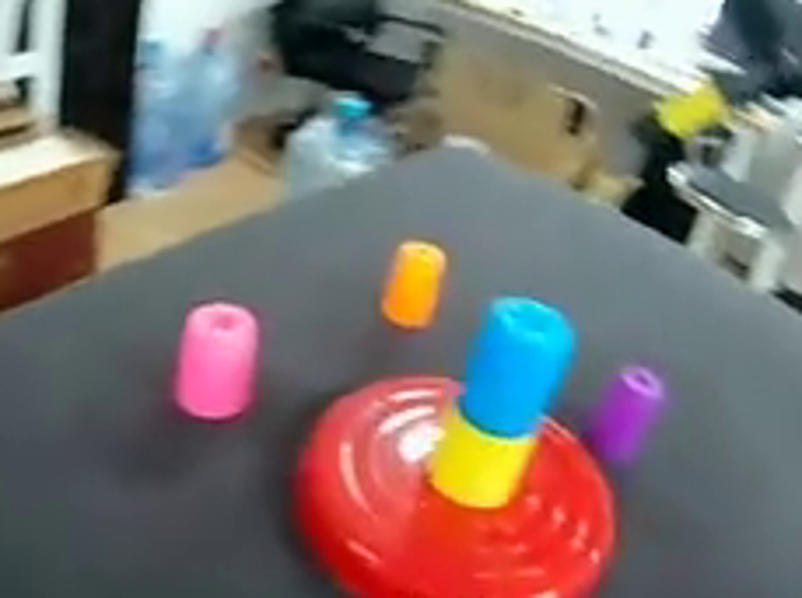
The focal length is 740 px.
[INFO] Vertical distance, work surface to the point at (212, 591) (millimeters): 0
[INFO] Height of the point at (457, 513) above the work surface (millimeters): 22
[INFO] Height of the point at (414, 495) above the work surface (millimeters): 22
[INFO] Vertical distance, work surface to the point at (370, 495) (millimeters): 22
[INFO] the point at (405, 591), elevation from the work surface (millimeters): 16
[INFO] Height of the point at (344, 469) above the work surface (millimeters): 23
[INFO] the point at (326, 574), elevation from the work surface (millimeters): 0
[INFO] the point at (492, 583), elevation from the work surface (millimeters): 20
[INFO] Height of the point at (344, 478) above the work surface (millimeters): 22
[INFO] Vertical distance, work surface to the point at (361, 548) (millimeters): 20
